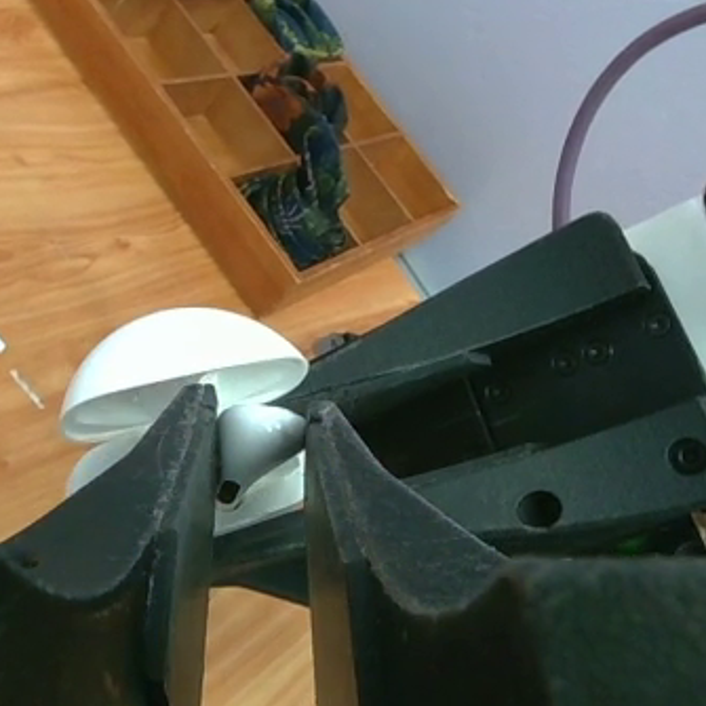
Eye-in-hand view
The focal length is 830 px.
Looking through the camera, the lid at (163, 350) is about 5.7 in away.
The horizontal offset in the image from the tool tip to the lid at (163, 350) is 0.7 in left.
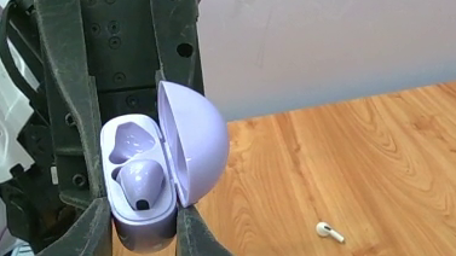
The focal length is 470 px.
Looking through the camera, the white earbud at (323, 230) is about 19.9 in away.
The horizontal offset in the image from the tool tip to the white earbud at (323, 230) is 6.9 in right.
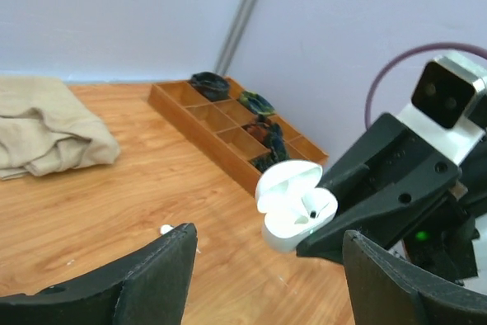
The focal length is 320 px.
Looking through the camera, the lid is about 7.1 in away.
The horizontal offset in the image from the tool tip to the white charging case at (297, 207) is 0.7 in right.
